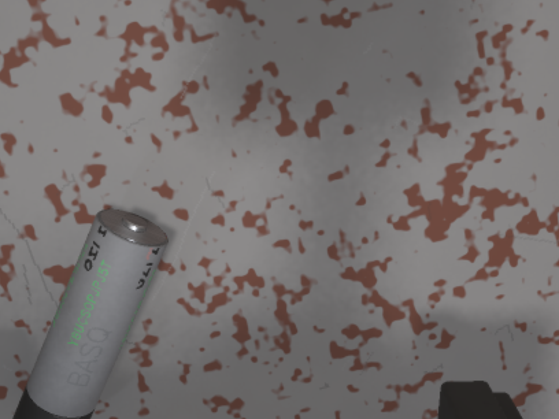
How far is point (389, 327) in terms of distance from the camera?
5.87 inches

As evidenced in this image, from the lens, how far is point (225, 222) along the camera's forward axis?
137mm

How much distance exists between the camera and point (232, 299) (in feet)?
0.469

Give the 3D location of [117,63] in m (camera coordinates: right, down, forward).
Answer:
(-0.030, -0.027, 0.125)

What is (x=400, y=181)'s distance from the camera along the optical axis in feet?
0.454

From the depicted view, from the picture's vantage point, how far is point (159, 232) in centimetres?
13.1

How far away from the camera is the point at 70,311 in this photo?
0.127 m

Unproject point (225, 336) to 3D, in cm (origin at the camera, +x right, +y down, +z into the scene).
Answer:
(-1.1, 2.6, 14.6)

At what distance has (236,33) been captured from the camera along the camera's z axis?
125 millimetres

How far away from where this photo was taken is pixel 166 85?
0.127 m
